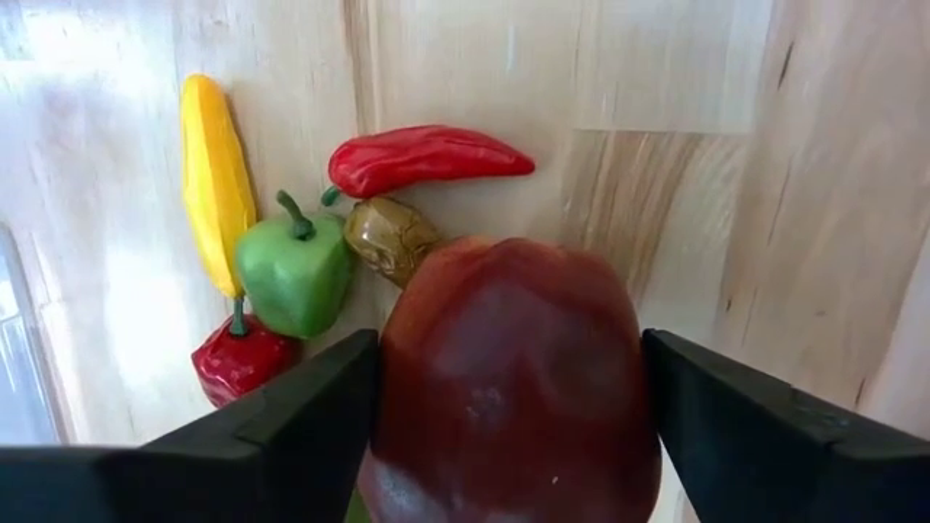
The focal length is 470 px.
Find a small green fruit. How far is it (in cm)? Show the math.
Location: (291, 276)
Opposite edges: (266, 326), (317, 214)
Size in the image = sqrt((317 - 266)^2 + (326 - 214)^2) = 123 px
Real size ≈ 3.4 cm
Depth = focal length * real size / size in the image = 470 * 3.4 / 123 = 13.0 cm
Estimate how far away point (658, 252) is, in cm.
12.6
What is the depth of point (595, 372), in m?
0.091
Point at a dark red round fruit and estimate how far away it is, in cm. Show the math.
Location: (507, 379)
Opposite edges: (382, 379), (645, 379)
Size in the image = 645 - 382 = 263 px
Real size ≈ 5.4 cm
Depth = focal length * real size / size in the image = 470 * 5.4 / 263 = 9.7 cm
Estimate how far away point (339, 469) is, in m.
0.083
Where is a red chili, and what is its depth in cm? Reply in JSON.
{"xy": [422, 157], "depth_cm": 11.9}
